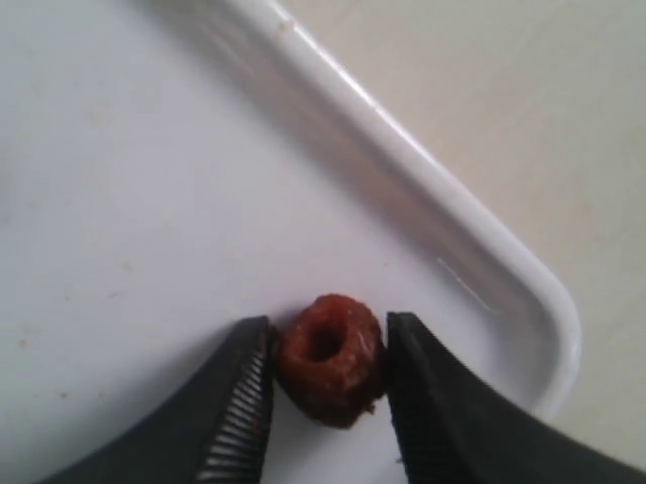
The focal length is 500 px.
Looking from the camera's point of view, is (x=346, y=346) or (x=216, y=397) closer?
(x=216, y=397)

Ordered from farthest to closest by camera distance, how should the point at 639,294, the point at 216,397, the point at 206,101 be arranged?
the point at 639,294 > the point at 206,101 > the point at 216,397

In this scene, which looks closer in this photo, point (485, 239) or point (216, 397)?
point (216, 397)

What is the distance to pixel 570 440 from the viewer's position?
0.221 feet

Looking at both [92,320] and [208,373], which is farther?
[92,320]

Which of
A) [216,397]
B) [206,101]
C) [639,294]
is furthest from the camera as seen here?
[639,294]

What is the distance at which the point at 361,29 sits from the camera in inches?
4.13

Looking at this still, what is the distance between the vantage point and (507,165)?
4.63 inches

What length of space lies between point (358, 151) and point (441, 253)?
3.3 cm

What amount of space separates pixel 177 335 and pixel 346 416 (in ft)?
0.14

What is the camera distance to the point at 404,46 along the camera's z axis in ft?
0.35

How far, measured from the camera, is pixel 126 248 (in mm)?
110

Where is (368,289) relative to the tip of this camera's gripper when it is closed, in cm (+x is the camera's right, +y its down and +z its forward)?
(1.0, -1.5, 0.1)

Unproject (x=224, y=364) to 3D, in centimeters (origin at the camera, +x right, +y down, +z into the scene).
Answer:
(-1.8, 2.7, 9.2)

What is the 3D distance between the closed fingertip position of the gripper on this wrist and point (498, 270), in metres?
0.05

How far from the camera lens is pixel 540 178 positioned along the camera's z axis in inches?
4.71

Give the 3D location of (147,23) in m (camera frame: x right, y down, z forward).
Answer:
(-0.034, -0.038, 0.098)

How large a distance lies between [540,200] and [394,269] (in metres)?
0.04

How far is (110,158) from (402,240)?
6.7 centimetres

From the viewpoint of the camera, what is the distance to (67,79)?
0.10m

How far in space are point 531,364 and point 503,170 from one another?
53mm

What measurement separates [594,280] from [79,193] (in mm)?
126

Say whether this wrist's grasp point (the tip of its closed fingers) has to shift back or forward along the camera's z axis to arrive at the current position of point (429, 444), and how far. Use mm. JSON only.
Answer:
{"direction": "back", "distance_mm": 33}

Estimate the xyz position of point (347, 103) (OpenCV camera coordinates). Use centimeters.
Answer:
(0.6, -2.4, 10.4)

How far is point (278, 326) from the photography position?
12.0 cm

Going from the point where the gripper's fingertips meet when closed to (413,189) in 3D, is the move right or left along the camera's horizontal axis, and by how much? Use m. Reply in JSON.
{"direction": "right", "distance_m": 0.019}

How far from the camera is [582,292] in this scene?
130 mm
